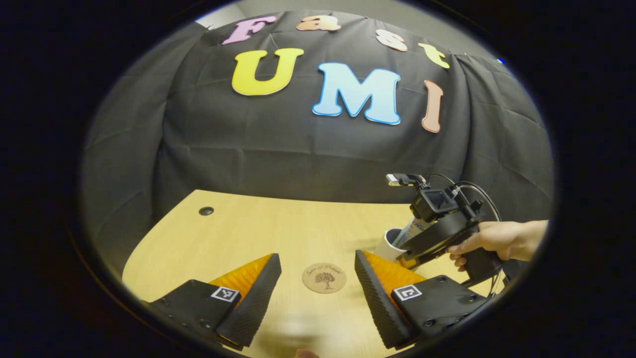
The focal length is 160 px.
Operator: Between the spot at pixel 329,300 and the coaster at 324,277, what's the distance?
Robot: Roughly 71mm
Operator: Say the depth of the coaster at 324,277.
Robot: Roughly 303mm
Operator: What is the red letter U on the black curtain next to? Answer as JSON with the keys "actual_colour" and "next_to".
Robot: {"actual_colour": "yellow, not red", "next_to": "a blue letter M"}
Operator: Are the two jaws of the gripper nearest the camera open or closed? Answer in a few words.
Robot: They are open.
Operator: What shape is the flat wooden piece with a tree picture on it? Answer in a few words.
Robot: Round, like a disc.
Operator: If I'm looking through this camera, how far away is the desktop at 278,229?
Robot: Roughly 465mm
